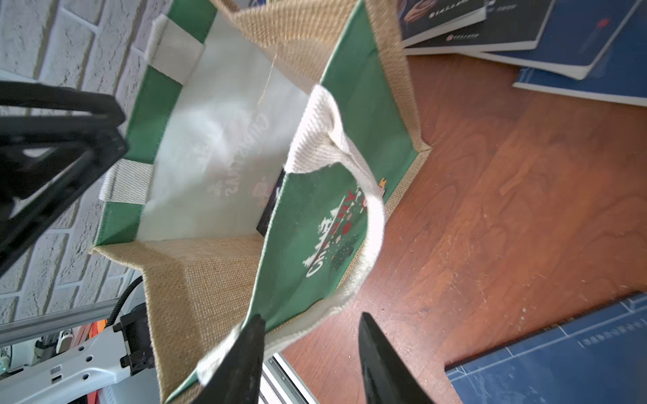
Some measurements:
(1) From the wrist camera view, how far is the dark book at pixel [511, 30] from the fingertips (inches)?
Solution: 13.0 inches
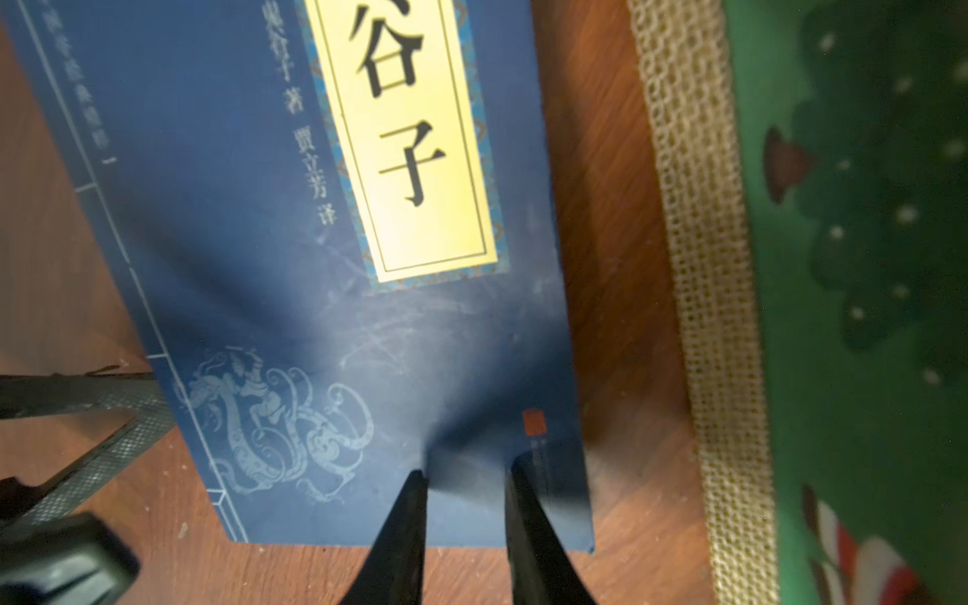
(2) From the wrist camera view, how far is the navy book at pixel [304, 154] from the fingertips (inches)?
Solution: 3.7 inches
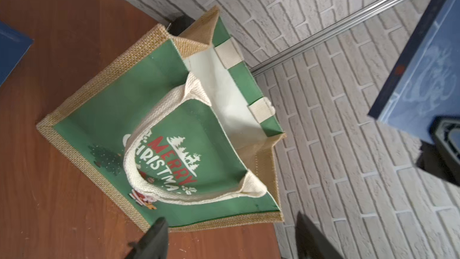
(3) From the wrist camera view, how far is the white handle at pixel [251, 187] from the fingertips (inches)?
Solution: 5.3 inches
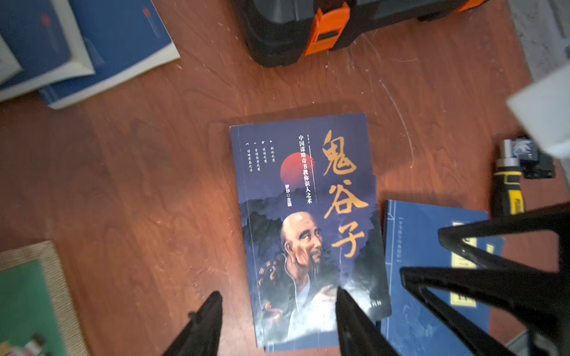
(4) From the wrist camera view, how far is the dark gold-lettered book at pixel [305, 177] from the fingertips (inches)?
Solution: 5.2 inches
